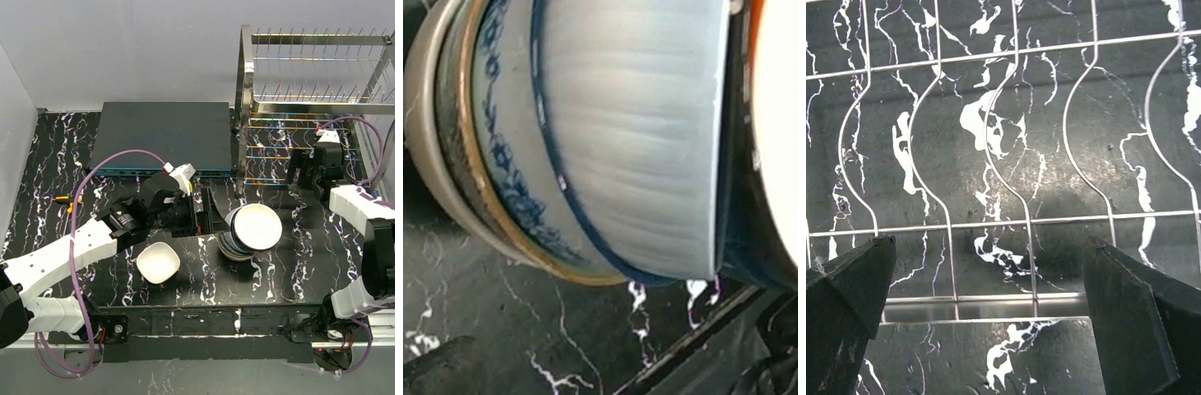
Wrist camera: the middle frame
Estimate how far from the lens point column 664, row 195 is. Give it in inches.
6.9 inches
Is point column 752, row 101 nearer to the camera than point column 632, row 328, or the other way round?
point column 752, row 101
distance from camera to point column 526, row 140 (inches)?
7.5 inches
